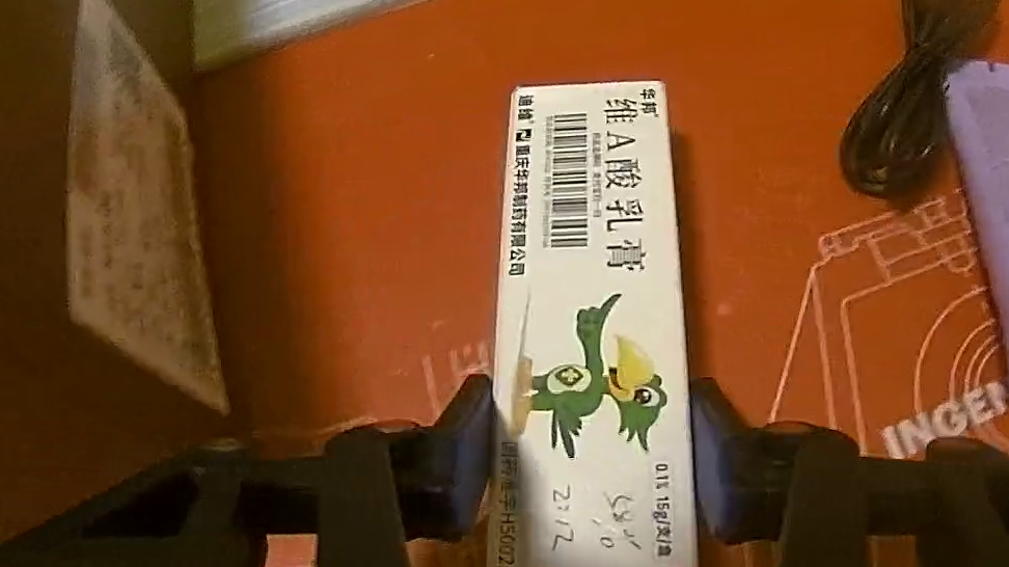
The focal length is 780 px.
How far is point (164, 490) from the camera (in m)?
0.080
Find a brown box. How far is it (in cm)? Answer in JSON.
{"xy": [3, 340], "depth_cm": 9.1}
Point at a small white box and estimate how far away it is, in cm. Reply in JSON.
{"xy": [592, 517], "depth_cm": 13.0}
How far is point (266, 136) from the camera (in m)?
0.232
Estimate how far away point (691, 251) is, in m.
0.196
